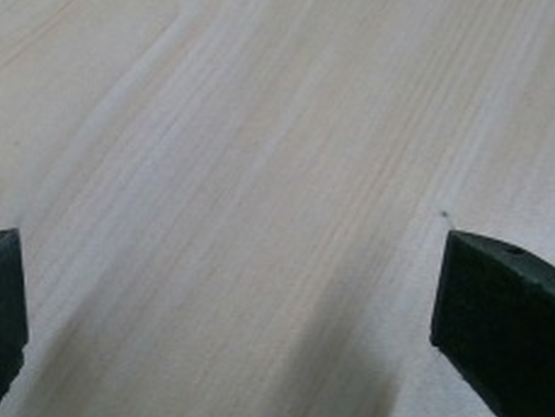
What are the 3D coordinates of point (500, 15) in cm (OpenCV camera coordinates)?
(6.5, -5.7, 17.2)

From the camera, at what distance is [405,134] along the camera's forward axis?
147 millimetres

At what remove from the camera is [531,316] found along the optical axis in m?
0.081

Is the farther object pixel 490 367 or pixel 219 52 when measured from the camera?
pixel 219 52

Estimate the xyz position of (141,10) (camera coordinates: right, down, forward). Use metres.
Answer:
(-0.040, -0.058, 0.151)

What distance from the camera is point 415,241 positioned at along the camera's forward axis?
13.4 cm

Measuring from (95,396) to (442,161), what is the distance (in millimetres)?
103

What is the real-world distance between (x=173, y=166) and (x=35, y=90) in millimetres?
44

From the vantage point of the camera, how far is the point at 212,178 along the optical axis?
0.131 meters

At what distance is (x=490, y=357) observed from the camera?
8.8cm

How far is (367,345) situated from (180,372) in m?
0.042

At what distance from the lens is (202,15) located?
0.505ft

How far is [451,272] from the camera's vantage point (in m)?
0.096

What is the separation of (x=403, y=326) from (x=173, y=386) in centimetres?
5.3

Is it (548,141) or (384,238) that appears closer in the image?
(384,238)

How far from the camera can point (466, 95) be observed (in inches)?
6.14

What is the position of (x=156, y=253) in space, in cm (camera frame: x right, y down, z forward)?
(-2.9, 1.1, 12.1)

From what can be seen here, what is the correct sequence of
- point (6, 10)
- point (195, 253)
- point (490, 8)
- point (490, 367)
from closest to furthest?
point (490, 367) → point (195, 253) → point (6, 10) → point (490, 8)

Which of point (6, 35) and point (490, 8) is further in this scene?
point (490, 8)

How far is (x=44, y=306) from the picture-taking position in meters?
0.111

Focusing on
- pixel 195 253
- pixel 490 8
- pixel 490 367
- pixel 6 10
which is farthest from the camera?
pixel 490 8

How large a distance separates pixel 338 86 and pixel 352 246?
0.047 m
